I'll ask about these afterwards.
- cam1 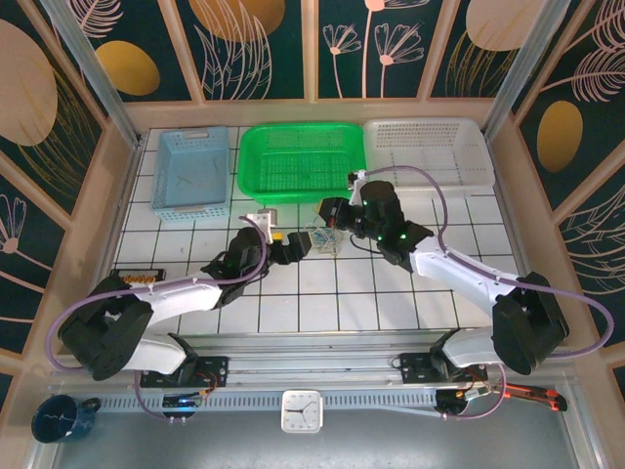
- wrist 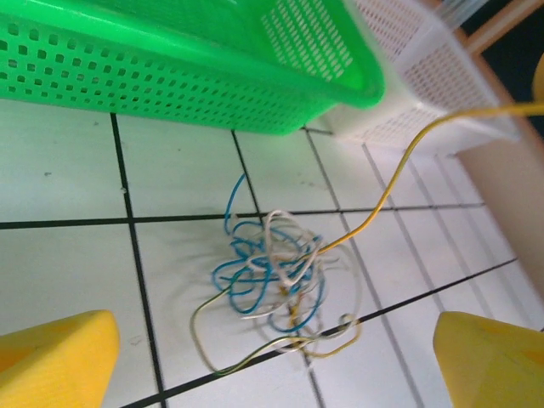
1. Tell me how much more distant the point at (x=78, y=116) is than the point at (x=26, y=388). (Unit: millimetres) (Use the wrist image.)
157
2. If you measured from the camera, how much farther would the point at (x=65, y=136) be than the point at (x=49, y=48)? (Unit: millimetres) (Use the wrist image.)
48
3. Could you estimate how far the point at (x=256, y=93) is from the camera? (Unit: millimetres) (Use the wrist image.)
231
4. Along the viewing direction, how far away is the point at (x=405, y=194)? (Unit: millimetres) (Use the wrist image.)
426
